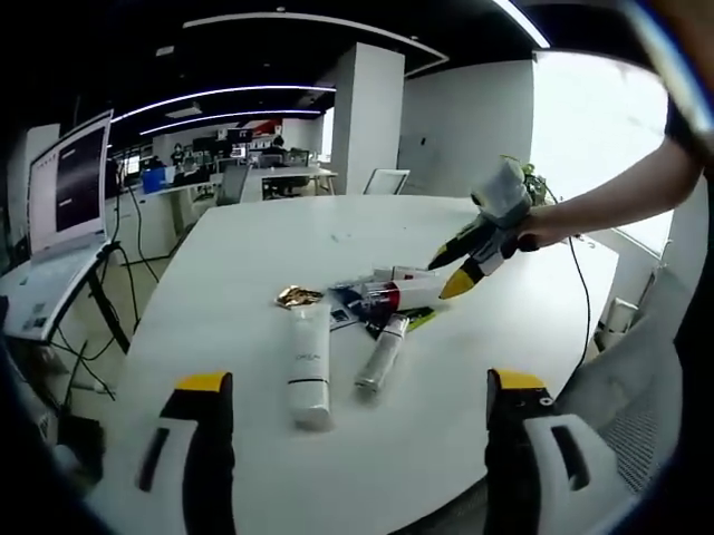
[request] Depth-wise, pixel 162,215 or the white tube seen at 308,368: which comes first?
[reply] The nearer one is the white tube seen at 308,368.
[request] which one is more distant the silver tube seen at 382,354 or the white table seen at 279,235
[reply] It would be the white table.
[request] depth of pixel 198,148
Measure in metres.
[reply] 3.884 metres from the camera.
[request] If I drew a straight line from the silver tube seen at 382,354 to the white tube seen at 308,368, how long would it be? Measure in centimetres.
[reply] 8.2 centimetres or so.
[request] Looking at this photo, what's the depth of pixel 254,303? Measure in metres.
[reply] 0.357 metres or so.
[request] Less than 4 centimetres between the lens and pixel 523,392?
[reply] no
